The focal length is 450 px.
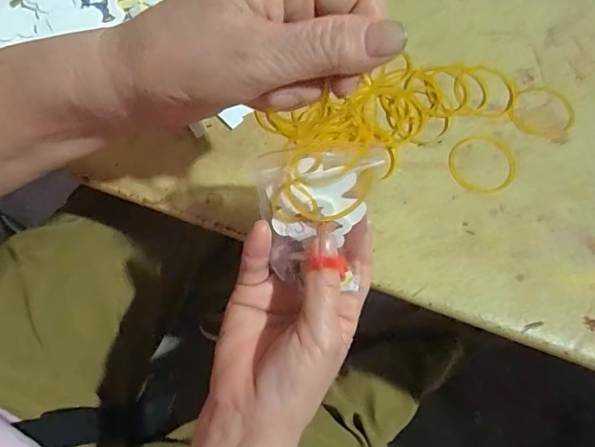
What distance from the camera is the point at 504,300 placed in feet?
0.985

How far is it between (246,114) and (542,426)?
886 millimetres

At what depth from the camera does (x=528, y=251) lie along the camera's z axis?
12.32 inches

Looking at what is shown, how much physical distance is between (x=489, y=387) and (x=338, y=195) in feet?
2.752

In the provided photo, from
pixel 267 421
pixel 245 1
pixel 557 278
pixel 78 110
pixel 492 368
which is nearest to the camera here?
pixel 245 1

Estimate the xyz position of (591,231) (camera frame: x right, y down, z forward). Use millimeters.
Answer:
(208, 6, 318)

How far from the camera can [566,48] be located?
379 mm

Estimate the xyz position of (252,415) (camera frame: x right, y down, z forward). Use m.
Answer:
(-0.025, 0.105, 0.249)

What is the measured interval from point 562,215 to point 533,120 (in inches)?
3.16

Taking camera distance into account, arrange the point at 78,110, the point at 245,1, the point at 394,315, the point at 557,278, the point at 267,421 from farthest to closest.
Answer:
the point at 394,315 > the point at 557,278 > the point at 267,421 > the point at 78,110 > the point at 245,1

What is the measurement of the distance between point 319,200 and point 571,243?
194mm

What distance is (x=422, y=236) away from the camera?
0.317 metres

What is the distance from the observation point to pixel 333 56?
172 millimetres

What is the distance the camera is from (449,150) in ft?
1.119

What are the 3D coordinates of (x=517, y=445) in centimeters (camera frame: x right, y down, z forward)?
(43.4, 43.7, 89.8)

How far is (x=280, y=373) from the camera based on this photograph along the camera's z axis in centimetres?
24.2

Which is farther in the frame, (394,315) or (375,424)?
(394,315)

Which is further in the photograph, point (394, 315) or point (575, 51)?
point (394, 315)

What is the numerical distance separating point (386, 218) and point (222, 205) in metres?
0.117

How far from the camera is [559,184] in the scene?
33.2 centimetres

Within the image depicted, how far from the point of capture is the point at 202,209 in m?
0.319

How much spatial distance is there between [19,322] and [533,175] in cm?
43.2
